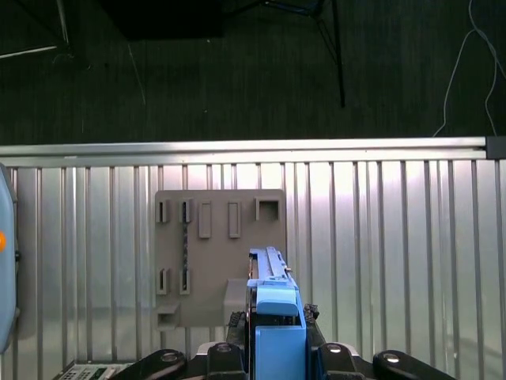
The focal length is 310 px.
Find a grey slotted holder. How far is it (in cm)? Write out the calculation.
Position in the image: (212, 262)
Edges: (219, 190), (220, 326)
Size in the image = √((220 - 219)² + (326 - 190)²) = 136 px
Physical size ≈ 21.3 cm
Distance from the camera = focal length × physical size / size in the image = 310 × 21.3 / 136 = 48.6 cm
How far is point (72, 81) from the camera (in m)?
1.296
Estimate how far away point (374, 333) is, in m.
0.502
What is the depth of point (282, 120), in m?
1.286
